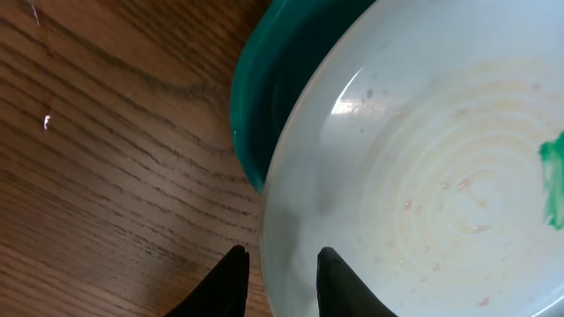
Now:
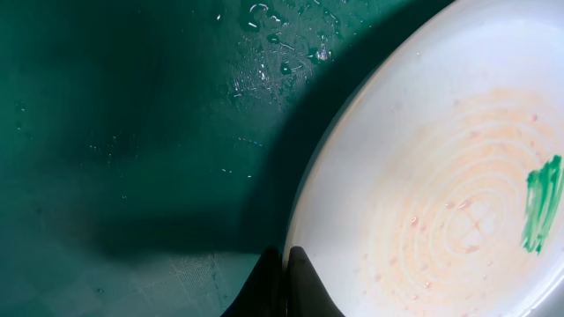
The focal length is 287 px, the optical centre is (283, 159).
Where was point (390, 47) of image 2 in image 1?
out of view
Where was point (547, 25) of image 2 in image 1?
out of view
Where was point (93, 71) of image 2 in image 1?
out of view
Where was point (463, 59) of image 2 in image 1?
out of view
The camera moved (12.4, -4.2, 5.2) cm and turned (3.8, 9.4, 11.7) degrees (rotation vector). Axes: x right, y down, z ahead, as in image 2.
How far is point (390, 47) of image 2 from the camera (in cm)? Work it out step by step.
In image 1: out of view, so can't triangulate
Depth ≈ 9.2 cm
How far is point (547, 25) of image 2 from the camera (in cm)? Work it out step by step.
In image 1: out of view, so can't triangulate
Depth ≈ 10.0 cm
